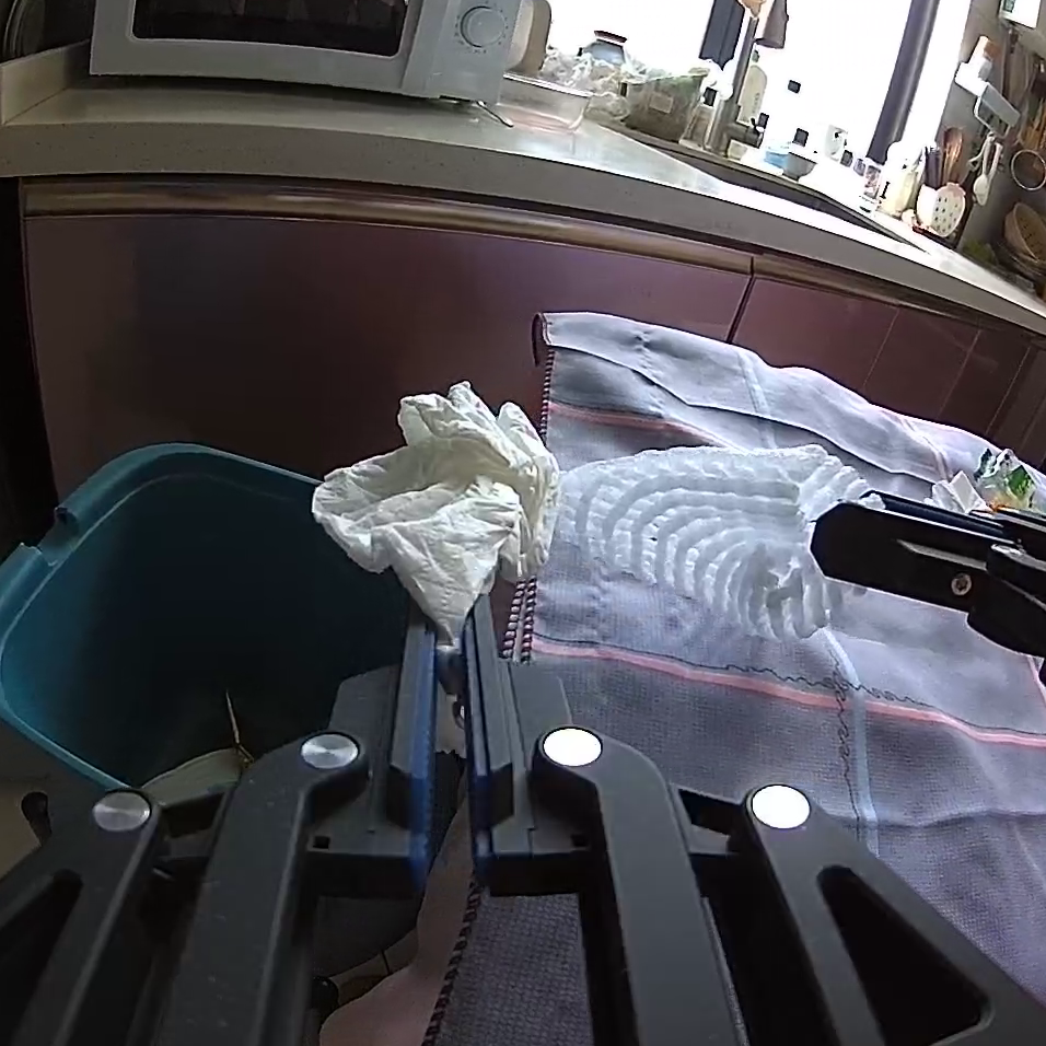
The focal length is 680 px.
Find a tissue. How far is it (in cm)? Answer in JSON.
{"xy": [458, 506], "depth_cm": 13.9}
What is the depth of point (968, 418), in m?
1.10
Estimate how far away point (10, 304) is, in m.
0.48
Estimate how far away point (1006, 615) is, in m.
0.10
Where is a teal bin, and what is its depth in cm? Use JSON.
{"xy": [185, 580], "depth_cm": 34.9}
